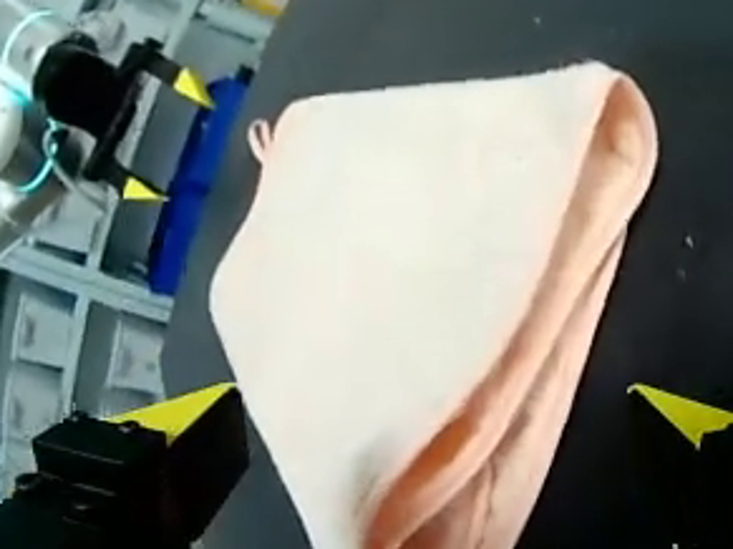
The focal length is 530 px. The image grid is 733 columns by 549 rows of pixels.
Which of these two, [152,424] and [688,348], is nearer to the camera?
[152,424]

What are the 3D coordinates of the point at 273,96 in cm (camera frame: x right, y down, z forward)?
(-12.3, -22.3, 64.5)

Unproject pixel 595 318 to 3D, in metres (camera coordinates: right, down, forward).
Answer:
(0.074, 0.016, 0.161)

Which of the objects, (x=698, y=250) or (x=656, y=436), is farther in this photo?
(x=698, y=250)

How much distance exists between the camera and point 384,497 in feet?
0.57

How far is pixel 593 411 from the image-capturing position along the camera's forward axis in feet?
0.51

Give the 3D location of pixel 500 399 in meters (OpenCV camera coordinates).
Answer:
(0.042, 0.041, 0.166)

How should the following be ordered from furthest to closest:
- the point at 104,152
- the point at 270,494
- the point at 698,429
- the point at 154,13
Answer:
the point at 154,13
the point at 104,152
the point at 270,494
the point at 698,429

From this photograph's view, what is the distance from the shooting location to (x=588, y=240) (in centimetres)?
16.1

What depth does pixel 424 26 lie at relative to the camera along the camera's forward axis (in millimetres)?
330

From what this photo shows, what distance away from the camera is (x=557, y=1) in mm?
214

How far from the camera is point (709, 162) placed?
135mm

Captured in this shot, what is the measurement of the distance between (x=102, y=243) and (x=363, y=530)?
2.15m

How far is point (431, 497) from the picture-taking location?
6.73 inches

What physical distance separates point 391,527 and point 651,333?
0.359 feet

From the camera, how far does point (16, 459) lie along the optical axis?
193.0cm

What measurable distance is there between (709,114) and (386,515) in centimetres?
17.3

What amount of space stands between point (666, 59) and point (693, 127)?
3.2cm

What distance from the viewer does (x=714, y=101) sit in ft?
0.44

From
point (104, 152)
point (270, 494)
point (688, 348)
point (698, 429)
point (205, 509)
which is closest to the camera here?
point (698, 429)

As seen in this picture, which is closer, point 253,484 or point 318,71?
point 253,484

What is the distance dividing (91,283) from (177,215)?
0.48m

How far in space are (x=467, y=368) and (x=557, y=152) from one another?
0.08 metres
